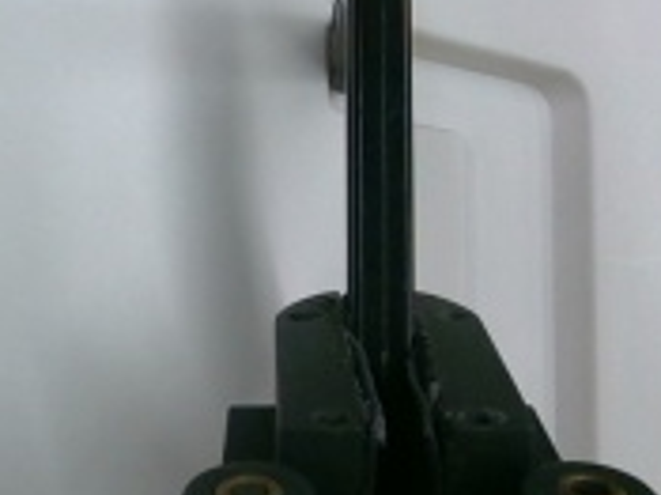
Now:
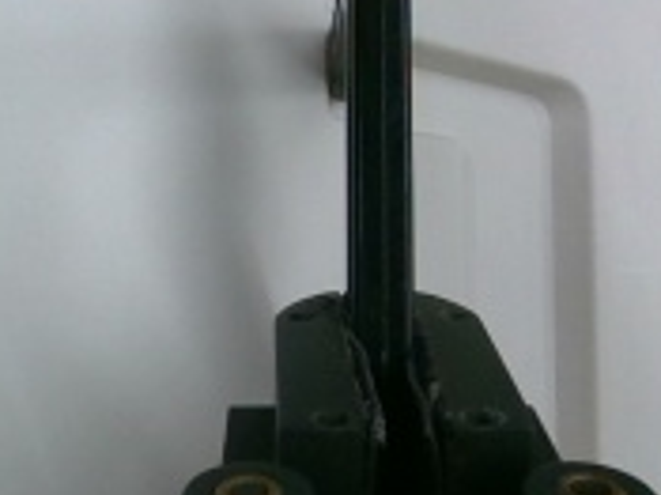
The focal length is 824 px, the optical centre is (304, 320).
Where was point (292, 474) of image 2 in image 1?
on the gripper
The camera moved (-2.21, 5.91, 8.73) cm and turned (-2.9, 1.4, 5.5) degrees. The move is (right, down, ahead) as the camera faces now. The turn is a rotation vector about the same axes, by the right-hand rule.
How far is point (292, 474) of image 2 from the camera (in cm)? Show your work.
In image 1: it moves with the camera, so can't triangulate
Depth by eye ≈ 7.4 cm
